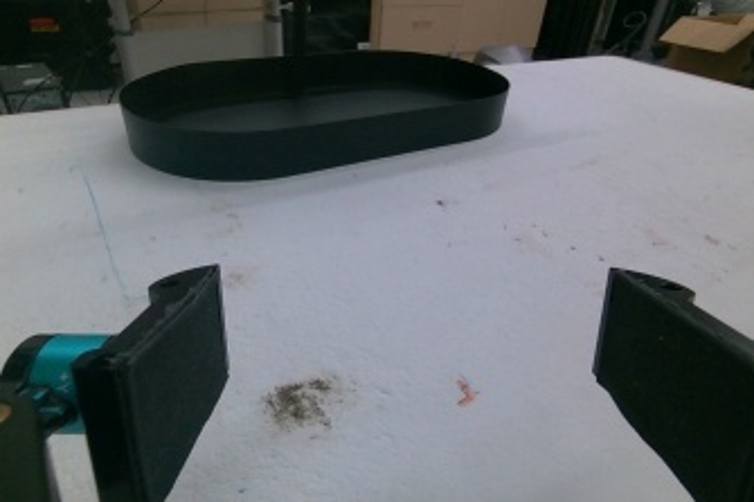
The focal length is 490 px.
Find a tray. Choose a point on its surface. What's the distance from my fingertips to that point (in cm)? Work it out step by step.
Where the fingertips would meet: at (404, 302), depth ~ 11.4 cm
Tray: at (313, 106), depth ~ 40.6 cm
Ahead = object depth - fingertip depth = 40.6 - 11.4 = 29.2 cm
Right of the fingertips ~ -5.0 cm
Down from the fingertips ~ -14.3 cm
Straight-line distance = sqrt(ahead**2 + right**2 + down**2) = sqrt(29.2**2 + (-5.0)**2 + (-14.3)**2) = 32.9 cm
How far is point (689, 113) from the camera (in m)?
0.46
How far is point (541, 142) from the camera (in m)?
0.37
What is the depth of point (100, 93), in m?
2.44
